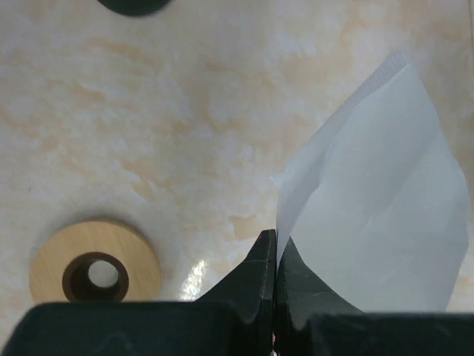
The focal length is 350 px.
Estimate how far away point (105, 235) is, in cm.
33.6
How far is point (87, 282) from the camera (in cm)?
35.8
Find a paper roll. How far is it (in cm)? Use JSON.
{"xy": [63, 262], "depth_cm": 33.2}
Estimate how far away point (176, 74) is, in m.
0.354
